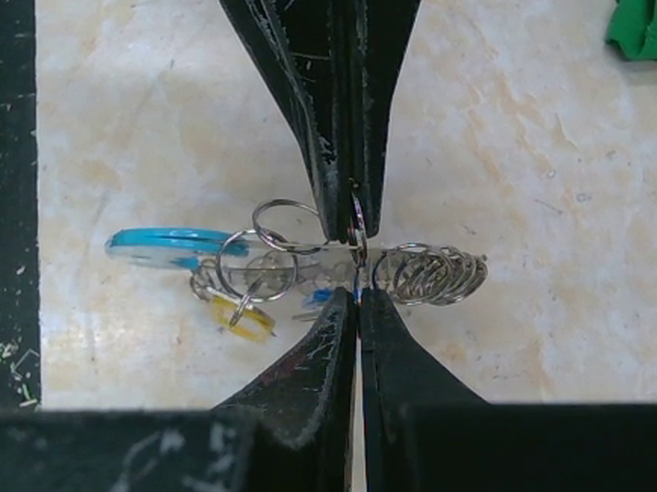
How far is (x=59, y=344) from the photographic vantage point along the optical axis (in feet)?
0.983

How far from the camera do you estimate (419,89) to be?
35.6 cm

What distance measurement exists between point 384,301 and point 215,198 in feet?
0.687

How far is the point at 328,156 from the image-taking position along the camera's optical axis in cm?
13.8

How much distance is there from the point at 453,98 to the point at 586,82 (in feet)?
0.319

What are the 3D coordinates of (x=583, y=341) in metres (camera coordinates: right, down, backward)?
(0.150, 0.056, -0.338)

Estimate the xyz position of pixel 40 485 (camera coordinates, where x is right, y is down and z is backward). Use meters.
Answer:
(-0.015, 0.013, -0.033)

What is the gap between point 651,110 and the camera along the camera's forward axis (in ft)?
1.242

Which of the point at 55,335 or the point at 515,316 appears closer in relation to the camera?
the point at 55,335

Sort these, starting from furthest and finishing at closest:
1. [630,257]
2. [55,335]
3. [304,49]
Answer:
[630,257]
[55,335]
[304,49]

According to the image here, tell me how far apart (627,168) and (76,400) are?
0.345 meters

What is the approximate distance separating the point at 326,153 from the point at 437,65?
250 millimetres

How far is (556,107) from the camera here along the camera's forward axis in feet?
1.205

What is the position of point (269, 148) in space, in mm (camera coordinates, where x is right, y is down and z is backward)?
(-33, -55, -335)

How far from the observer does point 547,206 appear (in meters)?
0.352

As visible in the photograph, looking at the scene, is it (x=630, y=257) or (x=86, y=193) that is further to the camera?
(x=630, y=257)

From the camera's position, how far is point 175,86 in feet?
1.098

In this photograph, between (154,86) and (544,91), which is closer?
(154,86)

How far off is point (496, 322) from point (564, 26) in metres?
0.208

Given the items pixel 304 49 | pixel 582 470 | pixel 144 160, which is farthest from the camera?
pixel 144 160

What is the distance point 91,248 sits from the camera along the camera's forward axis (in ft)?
1.020

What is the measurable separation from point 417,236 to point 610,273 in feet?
0.408

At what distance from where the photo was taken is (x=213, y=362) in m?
0.308
